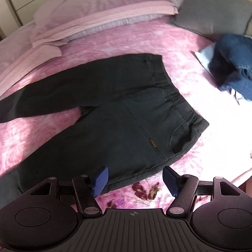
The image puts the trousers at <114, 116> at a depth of 0.384 m.
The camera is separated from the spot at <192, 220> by 0.046 m.
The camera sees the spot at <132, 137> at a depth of 0.349 m.
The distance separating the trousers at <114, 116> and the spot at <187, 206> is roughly 0.339 m.
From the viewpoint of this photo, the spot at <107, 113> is 0.390 m away.
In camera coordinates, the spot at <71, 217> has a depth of 0.050 m.
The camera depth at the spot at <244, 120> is 0.352 m.
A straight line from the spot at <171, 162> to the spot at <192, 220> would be 0.289 m long.
